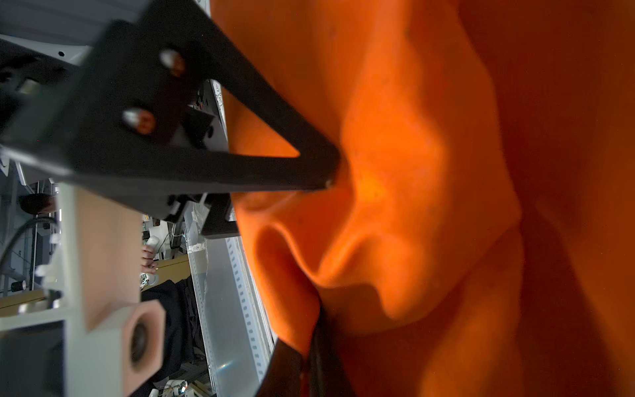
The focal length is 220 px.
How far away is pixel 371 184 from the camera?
0.063 metres

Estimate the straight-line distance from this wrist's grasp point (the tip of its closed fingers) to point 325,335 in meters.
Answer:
0.022

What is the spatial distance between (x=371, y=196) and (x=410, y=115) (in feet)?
0.071

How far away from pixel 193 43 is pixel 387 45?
0.184 ft

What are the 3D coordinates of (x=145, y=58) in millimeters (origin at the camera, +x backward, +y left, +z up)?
(-62, 46, 36)

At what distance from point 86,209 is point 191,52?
2.27 inches

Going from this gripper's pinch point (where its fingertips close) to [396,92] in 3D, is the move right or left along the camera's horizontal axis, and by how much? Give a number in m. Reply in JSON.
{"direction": "right", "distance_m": 0.020}

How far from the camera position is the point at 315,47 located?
6.7 centimetres

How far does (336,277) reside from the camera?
2.88 inches

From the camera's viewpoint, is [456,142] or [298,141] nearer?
[456,142]

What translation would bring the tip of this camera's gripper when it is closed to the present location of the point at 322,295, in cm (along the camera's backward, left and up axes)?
(1.6, -0.4, 1.7)

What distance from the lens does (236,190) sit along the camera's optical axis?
77 mm

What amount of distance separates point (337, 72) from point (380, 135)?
0.022 meters

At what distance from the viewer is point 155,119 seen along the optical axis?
0.065m

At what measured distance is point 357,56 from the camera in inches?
2.37

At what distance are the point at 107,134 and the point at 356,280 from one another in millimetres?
81

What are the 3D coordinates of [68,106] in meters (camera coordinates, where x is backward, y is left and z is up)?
(-0.056, 0.061, 0.021)

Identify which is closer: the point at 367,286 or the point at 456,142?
the point at 456,142

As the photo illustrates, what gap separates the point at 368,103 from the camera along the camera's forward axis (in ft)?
0.192

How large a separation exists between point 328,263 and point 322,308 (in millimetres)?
20

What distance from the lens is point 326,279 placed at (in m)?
0.074

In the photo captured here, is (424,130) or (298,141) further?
(298,141)

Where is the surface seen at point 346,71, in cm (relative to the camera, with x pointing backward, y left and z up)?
(-6.3, -1.1, 3.2)

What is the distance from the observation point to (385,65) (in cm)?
5.4
